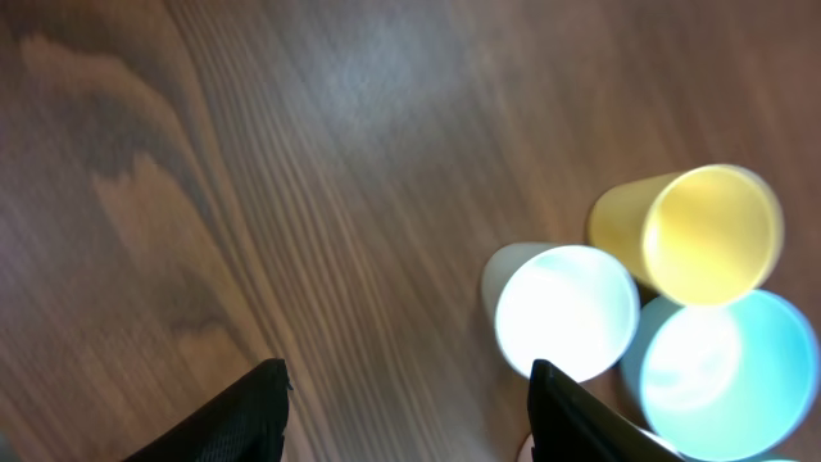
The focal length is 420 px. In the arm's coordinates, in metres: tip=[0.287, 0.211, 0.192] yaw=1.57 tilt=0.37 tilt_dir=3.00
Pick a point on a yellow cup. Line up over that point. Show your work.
Yellow cup: pixel (688, 225)
Going straight down, the gripper lands at: (394, 254)
Gap right in the picture ≈ 0.186 m
Gap up in the picture ≈ 0.025 m
Picture right, in the arm's axes = (cos(yaw), sin(yaw)) = (cos(1.57), sin(1.57)) = (0.001, 1.000)
Picture up, in the arm's axes = (-sin(yaw), cos(yaw)) = (-1.000, 0.001)
Move = gap right * picture right + gap up * picture up = 0.186 * (0.001, 1.000) + 0.025 * (-1.000, 0.001) = (-0.025, 0.186) m
New position = tip + move = (0.287, 0.211) + (-0.025, 0.186) = (0.262, 0.397) m
Distance to move = sqrt((-0.025)^2 + 0.186^2) = 0.188 m
Lined up already (within 0.02 m)? 0.188 >= 0.02, so no
